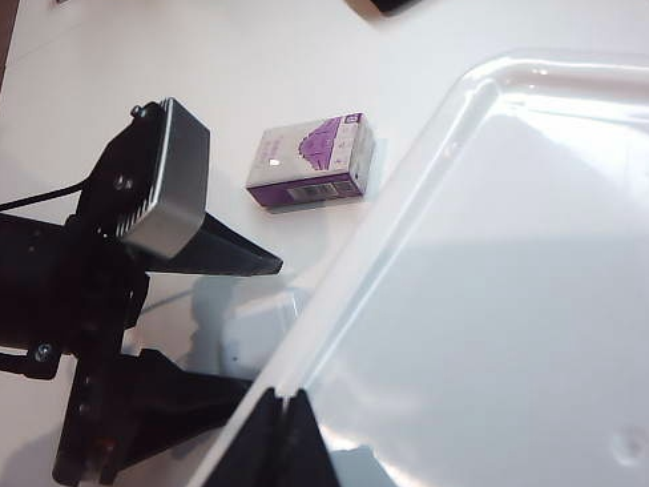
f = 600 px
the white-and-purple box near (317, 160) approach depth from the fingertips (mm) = 267
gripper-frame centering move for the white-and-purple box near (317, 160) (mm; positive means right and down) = [-13, 106]
